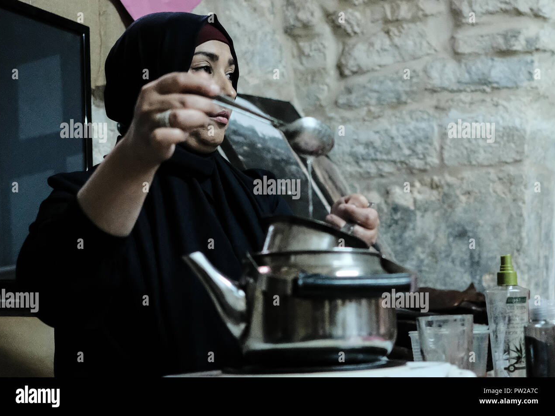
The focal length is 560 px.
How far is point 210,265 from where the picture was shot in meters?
0.60

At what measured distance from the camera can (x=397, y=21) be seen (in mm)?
1568

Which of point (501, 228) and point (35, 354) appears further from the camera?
point (501, 228)

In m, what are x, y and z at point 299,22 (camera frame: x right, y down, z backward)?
(0.07, -0.55, -1.67)

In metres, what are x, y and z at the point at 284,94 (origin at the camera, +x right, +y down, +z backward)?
(0.02, -0.34, -1.67)

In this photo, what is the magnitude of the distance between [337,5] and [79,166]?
0.92 metres

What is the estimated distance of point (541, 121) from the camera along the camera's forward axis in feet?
4.76

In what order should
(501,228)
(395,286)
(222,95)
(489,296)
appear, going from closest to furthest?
(395,286), (222,95), (489,296), (501,228)

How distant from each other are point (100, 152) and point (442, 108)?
0.89 m

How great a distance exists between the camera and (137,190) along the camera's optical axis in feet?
2.12

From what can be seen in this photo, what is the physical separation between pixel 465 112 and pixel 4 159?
111 centimetres

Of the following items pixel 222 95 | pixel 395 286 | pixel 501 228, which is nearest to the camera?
pixel 395 286

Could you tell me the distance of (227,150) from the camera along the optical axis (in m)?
1.50

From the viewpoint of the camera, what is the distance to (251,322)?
56 cm

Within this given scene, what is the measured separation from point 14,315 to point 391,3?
124cm

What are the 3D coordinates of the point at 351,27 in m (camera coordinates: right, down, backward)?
(0.22, -0.52, -1.62)

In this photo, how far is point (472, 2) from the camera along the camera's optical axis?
4.84ft

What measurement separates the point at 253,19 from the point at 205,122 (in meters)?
1.06

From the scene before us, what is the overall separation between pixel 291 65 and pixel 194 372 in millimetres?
1232

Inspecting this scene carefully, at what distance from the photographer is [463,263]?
1455mm

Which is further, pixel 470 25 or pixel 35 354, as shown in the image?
pixel 470 25

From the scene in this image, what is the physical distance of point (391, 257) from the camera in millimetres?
1508

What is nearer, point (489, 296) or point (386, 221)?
point (489, 296)
